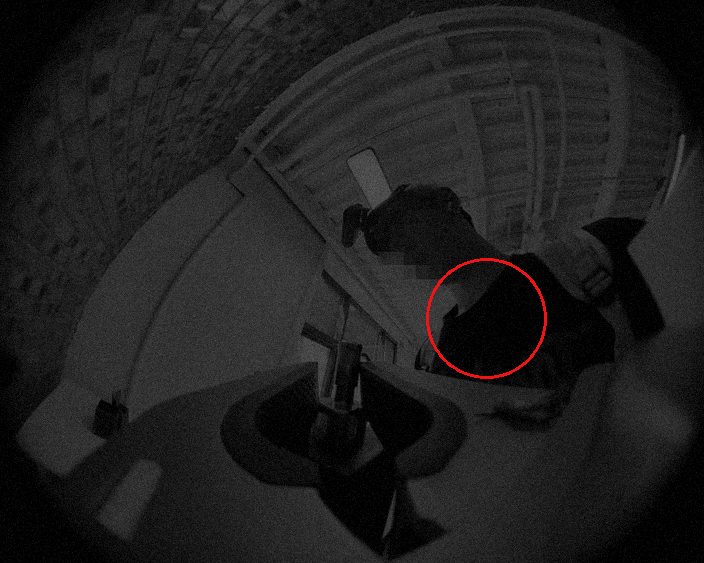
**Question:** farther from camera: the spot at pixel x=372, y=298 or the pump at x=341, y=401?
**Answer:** spot at pixel x=372, y=298

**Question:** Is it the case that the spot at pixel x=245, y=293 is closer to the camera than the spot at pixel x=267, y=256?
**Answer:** Yes.

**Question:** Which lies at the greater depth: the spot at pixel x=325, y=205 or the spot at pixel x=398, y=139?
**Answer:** spot at pixel x=325, y=205

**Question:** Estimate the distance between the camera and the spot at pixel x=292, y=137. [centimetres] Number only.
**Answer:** 119

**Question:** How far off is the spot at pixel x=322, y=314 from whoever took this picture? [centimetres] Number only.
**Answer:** 216

